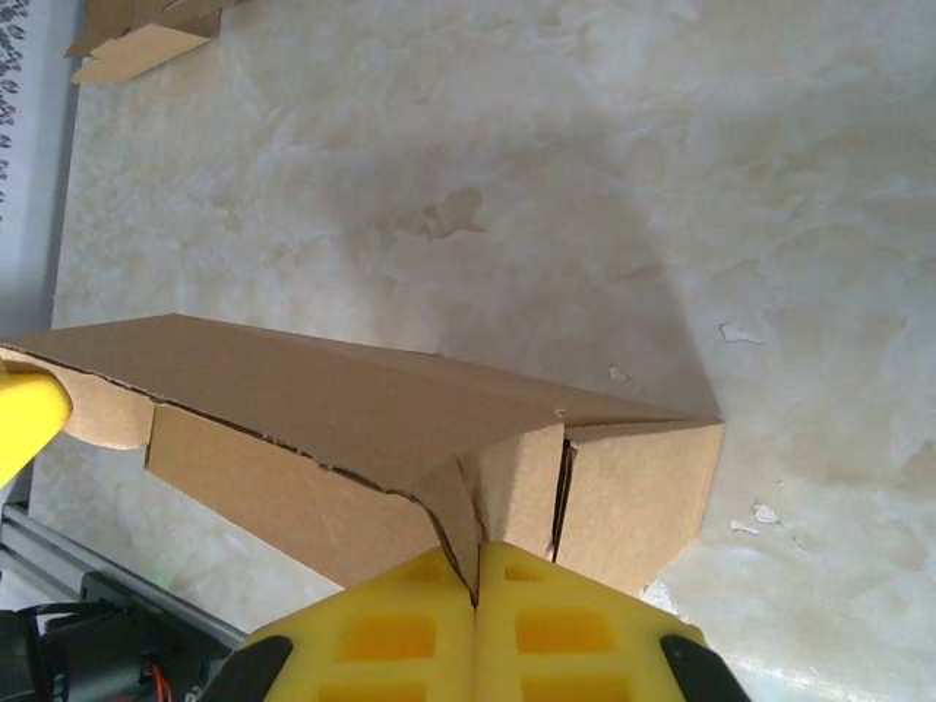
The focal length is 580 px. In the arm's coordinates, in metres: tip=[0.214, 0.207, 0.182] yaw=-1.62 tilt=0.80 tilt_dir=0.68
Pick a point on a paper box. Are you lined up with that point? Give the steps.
Paper box: pixel (338, 440)
Spot straight below the gripper: (577, 534)
Error right in the image ≈ -0.014 m
Error up in the image ≈ 0.021 m
Image right, in the arm's axes = (cos(yaw), sin(yaw)) = (cos(-1.62), sin(-1.62)) = (-0.049, -0.999)
Image up, in the arm's axes = (-sin(yaw), cos(yaw)) = (0.999, -0.049)
Move = error right · image right + error up · image up = -0.014 · (-0.049, -0.999) + 0.021 · (0.999, -0.049) = (0.022, 0.013) m
Goal = tip + move = (0.214, 0.207) + (0.022, 0.013) = (0.236, 0.220) m
Length of the move = √(0.022² + 0.013²) = 0.026 m
Lined up (within 0.02 m)? 0.026 ≥ 0.02, so no
